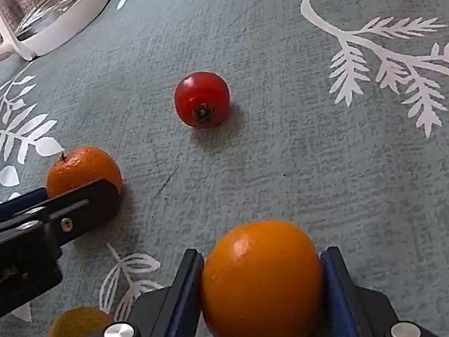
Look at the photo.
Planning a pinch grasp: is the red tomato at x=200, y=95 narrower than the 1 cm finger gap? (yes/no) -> no
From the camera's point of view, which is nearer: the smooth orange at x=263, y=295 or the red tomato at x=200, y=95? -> the smooth orange
